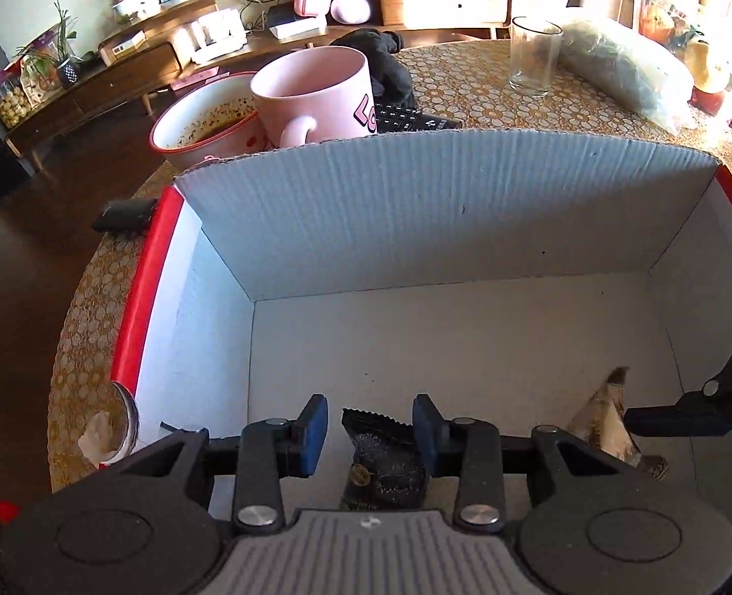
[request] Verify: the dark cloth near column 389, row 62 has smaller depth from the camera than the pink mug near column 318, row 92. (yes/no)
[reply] no
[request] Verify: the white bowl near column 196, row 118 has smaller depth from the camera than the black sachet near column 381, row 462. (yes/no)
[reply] no
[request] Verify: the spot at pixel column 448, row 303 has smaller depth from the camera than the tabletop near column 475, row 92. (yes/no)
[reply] yes
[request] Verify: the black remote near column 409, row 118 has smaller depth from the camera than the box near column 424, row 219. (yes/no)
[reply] no
